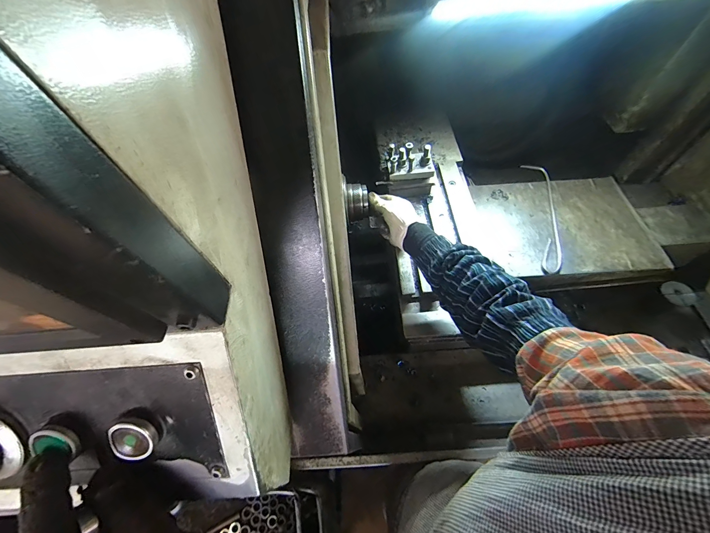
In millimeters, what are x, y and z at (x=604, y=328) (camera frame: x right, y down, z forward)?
(733, 182, 878)

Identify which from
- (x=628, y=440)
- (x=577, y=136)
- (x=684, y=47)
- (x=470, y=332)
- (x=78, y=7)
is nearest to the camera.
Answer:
(x=78, y=7)

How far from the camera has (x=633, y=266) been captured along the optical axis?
0.691 meters

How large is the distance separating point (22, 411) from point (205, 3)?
29.3 centimetres

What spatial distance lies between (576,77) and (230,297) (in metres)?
1.179

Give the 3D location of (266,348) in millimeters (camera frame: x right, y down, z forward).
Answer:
(-74, 68, 251)

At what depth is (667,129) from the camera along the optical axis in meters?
0.781

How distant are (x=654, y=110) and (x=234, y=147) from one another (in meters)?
1.067

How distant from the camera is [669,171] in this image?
2.871 feet

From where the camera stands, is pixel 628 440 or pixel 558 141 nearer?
pixel 628 440

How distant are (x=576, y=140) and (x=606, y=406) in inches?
44.27

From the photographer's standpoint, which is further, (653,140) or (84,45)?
(653,140)

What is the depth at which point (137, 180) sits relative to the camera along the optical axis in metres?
0.119

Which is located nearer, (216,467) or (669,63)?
(216,467)

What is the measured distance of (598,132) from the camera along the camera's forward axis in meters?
0.939

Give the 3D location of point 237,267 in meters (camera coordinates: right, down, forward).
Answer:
(-0.081, 0.001, 0.205)

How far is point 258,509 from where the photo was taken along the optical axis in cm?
67.6

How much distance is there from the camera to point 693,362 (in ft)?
0.662

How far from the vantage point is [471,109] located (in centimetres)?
119.3

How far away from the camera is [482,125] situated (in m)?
1.210

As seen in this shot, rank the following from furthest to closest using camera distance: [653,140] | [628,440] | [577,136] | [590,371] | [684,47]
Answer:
[577,136] > [653,140] > [684,47] > [590,371] > [628,440]

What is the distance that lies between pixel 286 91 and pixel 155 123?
0.136 metres

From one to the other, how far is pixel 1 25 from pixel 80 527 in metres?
0.243
